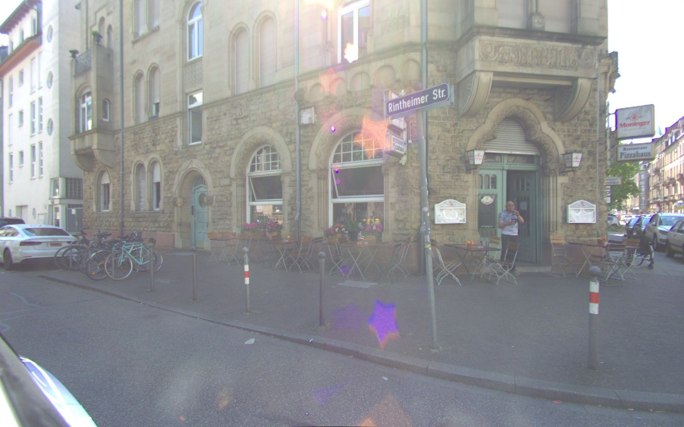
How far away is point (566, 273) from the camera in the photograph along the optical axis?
8.41 m

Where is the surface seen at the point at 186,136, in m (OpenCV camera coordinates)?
(-5.85, -2.90, 13.88)

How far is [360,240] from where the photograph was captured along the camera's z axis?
8.13 metres

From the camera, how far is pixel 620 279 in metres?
7.64

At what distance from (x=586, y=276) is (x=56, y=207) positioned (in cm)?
2625

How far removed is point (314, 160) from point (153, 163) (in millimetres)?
8856

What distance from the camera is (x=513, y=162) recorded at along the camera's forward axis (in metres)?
8.98

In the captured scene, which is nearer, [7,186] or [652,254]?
[652,254]

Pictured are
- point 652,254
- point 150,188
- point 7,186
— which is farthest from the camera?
point 7,186

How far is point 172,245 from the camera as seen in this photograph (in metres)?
14.0

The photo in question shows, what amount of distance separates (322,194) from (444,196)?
3.33m

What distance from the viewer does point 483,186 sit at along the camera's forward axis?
29.1 feet

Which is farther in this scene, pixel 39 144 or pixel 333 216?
pixel 39 144

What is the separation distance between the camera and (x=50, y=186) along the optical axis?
21.6 m

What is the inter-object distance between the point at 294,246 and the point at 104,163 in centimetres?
1182

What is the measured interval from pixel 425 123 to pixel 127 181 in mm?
15989

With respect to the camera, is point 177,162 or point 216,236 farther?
point 177,162

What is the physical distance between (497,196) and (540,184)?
1.16 meters

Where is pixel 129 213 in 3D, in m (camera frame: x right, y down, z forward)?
(-9.33, 0.04, 16.00)

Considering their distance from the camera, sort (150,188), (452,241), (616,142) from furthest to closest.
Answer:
(150,188)
(616,142)
(452,241)

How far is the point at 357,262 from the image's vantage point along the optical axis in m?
7.95

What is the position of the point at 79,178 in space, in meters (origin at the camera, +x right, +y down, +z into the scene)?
(-15.55, -1.98, 21.48)

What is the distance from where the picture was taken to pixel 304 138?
1026 centimetres
